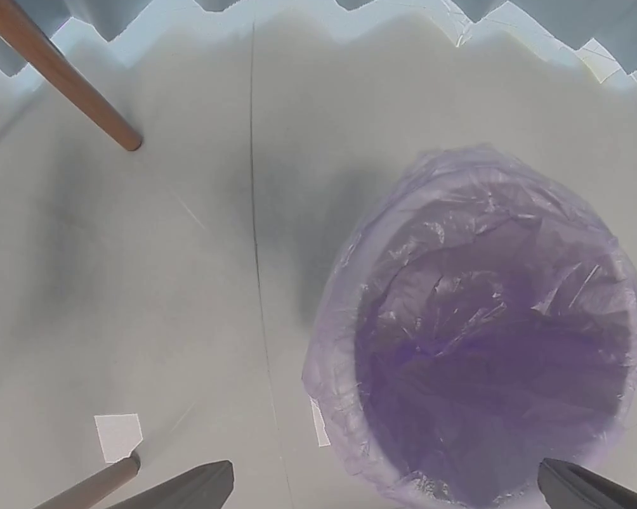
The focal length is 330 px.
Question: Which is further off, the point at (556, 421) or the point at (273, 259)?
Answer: the point at (273, 259)

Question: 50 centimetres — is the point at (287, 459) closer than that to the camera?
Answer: yes

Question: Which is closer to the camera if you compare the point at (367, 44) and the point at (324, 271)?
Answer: the point at (324, 271)

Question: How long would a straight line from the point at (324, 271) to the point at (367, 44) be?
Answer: 37.2 centimetres

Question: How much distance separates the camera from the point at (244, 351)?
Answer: 39.3 centimetres

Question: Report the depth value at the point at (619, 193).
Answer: 46.3 centimetres

